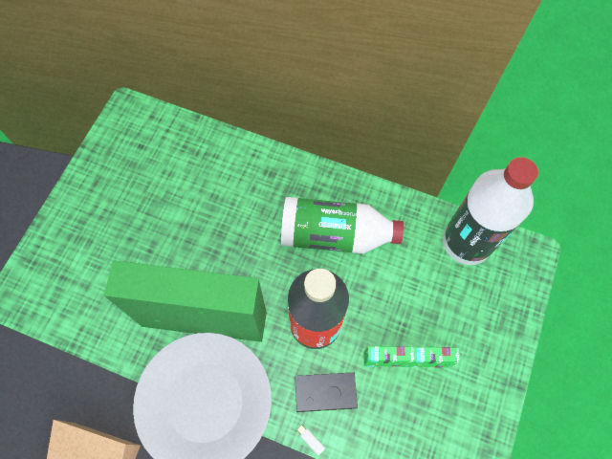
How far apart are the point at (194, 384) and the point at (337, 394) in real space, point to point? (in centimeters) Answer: 16.9
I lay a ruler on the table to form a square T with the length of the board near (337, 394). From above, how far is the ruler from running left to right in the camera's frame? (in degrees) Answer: 85
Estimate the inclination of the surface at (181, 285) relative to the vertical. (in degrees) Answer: 90
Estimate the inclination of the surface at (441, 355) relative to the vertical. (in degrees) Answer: 89
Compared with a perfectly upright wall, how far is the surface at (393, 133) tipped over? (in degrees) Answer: 0
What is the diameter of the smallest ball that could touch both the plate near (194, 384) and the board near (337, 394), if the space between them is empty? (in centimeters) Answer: 3.0
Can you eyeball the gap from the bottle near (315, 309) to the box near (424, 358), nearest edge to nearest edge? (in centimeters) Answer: 3.7
